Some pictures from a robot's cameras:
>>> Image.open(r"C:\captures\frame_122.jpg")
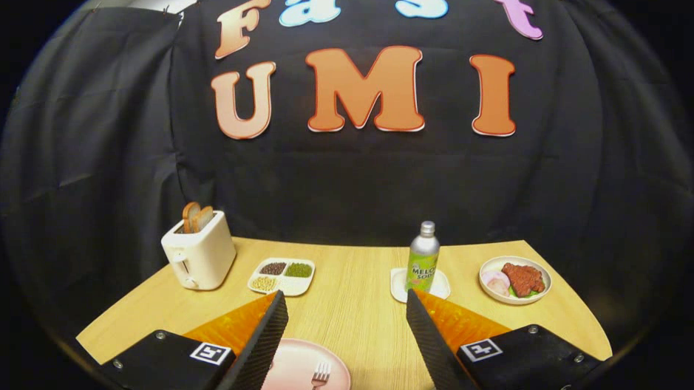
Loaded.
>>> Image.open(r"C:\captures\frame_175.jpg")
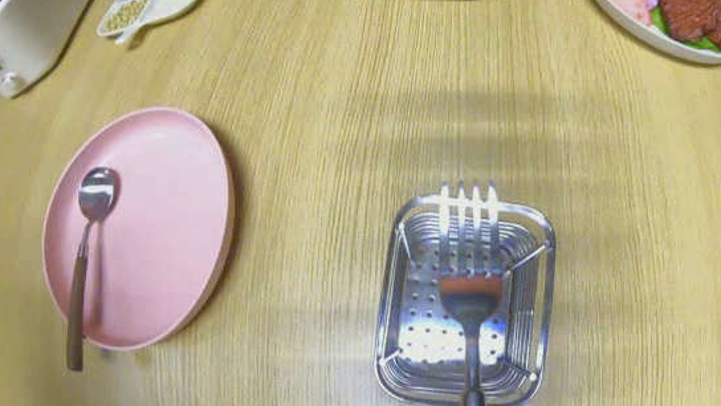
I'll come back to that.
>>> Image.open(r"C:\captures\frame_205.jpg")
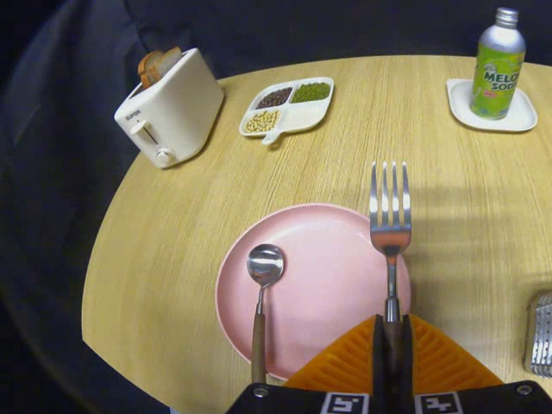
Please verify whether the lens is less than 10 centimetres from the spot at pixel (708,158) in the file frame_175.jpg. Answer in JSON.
{"value": false}
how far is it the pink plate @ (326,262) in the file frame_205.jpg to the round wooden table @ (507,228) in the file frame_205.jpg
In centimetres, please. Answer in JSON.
{"value_cm": 20.6}
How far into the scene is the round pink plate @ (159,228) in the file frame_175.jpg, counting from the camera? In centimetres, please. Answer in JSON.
{"value_cm": 32.7}
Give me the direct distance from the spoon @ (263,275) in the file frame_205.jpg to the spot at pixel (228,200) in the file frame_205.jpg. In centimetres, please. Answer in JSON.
{"value_cm": 15.7}
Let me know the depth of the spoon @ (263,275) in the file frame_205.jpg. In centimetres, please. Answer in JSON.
{"value_cm": 30.8}
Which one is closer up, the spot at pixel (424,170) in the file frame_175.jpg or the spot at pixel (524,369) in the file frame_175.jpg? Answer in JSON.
{"value": "spot at pixel (524,369) in the file frame_175.jpg"}
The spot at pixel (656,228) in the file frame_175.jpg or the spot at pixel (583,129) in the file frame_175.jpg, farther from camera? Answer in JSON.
{"value": "spot at pixel (583,129) in the file frame_175.jpg"}
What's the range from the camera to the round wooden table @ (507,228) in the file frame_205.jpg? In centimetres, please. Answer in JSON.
{"value_cm": 22.6}
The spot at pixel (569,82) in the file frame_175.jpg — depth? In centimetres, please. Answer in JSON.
{"value_cm": 32.2}
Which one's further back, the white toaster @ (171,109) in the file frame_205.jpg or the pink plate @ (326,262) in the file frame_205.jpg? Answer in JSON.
{"value": "white toaster"}
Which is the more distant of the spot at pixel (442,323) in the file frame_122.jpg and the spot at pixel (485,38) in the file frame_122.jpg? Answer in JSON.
{"value": "spot at pixel (485,38) in the file frame_122.jpg"}
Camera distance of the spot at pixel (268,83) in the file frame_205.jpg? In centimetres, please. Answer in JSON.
{"value_cm": 60.7}
